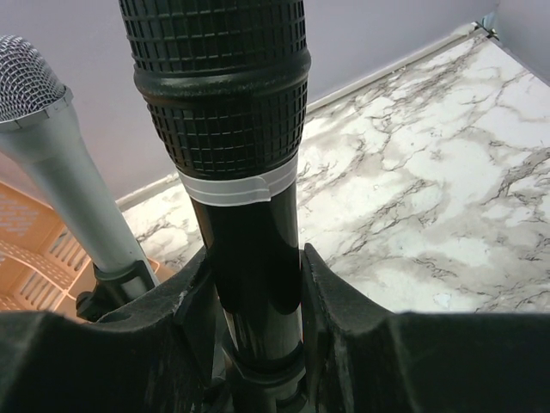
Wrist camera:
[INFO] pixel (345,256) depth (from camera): 36.3 cm.
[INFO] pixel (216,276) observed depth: 11.1 cm.
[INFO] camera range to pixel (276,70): 6.9 cm.
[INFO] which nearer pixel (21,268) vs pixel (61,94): Pixel (61,94).
